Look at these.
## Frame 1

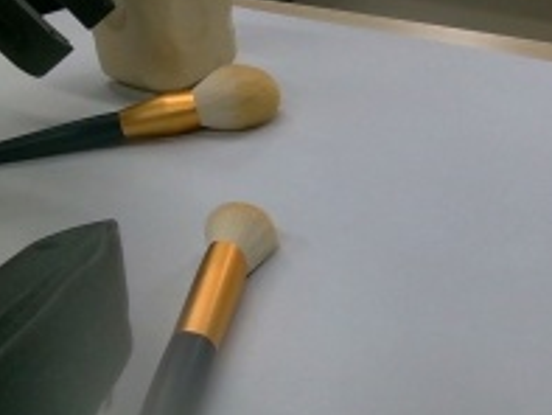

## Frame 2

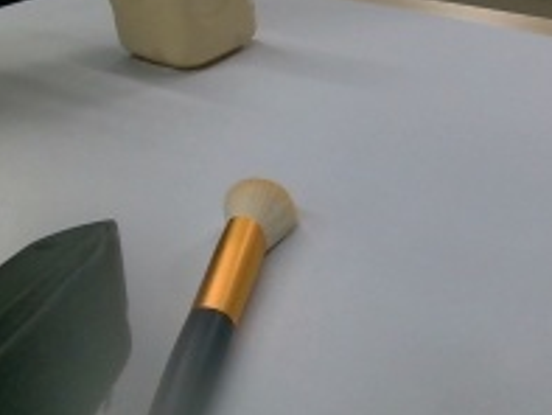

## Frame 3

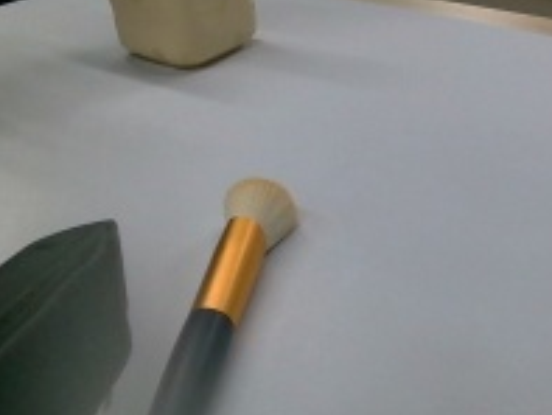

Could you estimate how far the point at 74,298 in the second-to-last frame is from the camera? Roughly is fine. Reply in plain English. The point at 74,298 in the second-to-last frame is at a depth of 8 cm.
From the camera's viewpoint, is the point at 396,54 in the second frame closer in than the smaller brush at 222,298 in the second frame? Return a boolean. False
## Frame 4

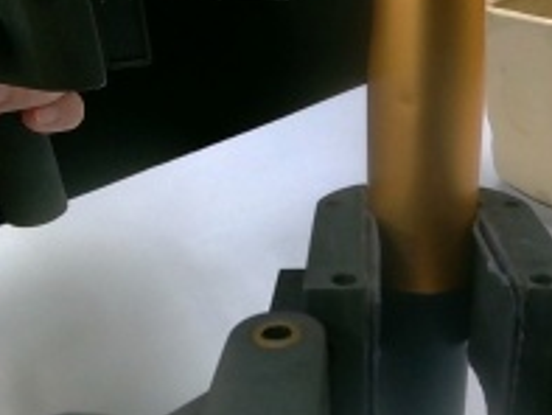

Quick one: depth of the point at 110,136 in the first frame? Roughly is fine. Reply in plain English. The distance between the lens and the point at 110,136 in the first frame is 38 cm.
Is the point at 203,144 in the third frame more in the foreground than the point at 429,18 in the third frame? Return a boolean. True
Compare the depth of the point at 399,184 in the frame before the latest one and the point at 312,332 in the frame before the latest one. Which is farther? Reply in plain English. Between the point at 399,184 in the frame before the latest one and the point at 312,332 in the frame before the latest one, the one lying at greater depth is the point at 399,184 in the frame before the latest one.
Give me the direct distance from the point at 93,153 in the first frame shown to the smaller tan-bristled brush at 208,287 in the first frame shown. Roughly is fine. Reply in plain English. In the real scene, the point at 93,153 in the first frame shown and the smaller tan-bristled brush at 208,287 in the first frame shown are separated by 18 cm, point to point.
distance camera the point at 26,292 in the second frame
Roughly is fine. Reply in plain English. The point at 26,292 in the second frame appears at a camera distance of 7 cm.
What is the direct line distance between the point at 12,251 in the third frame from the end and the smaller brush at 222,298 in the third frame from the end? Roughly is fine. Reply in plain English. The actual distance between the point at 12,251 in the third frame from the end and the smaller brush at 222,298 in the third frame from the end is close to 11 cm.
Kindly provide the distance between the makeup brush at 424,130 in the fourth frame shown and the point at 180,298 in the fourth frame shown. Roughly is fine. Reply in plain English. The straight-line distance between the makeup brush at 424,130 in the fourth frame shown and the point at 180,298 in the fourth frame shown is 29 cm.
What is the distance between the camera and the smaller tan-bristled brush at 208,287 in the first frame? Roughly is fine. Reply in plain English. The camera's distance to the smaller tan-bristled brush at 208,287 in the first frame comes out to 24 cm.
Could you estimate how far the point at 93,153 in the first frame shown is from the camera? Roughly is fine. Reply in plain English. The z-distance from the camera to the point at 93,153 in the first frame shown is 38 cm.
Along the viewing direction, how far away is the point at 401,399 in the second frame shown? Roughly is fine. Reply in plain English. Measured from the camera, the point at 401,399 in the second frame shown is 19 cm away.
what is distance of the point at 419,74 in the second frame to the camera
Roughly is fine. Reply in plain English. The estimated depth of the point at 419,74 in the second frame from the camera is 40 cm.
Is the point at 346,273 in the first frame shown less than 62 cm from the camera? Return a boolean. True
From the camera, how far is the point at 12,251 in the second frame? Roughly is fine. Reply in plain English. The camera sees the point at 12,251 in the second frame at a depth of 28 cm.
